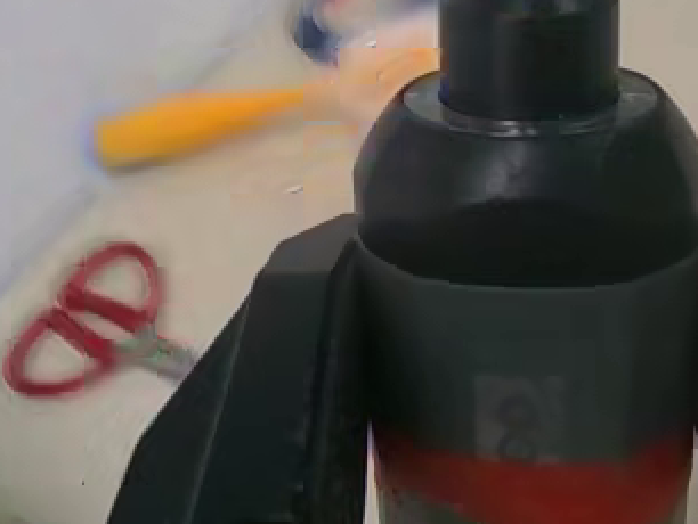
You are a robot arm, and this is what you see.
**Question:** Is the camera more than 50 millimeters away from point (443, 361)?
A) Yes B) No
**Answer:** A

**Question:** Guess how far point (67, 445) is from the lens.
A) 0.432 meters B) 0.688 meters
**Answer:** A

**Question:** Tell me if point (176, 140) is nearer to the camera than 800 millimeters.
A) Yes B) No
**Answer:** A

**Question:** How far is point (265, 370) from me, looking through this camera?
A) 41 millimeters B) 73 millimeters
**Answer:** B

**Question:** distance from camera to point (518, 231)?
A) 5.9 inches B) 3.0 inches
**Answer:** B

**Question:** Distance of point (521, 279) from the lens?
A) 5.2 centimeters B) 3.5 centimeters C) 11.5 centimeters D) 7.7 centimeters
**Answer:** D

